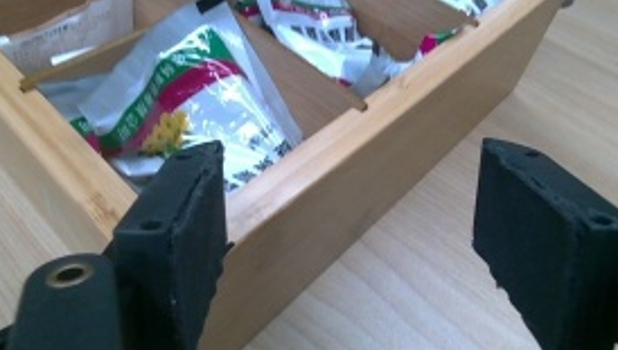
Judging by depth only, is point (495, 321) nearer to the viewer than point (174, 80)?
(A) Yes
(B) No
B
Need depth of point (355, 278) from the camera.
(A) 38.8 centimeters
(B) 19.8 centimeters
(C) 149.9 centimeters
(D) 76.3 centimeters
B
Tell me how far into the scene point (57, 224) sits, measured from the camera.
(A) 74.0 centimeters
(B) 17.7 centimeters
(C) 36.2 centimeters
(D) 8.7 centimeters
B
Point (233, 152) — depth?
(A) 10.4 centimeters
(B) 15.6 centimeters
B
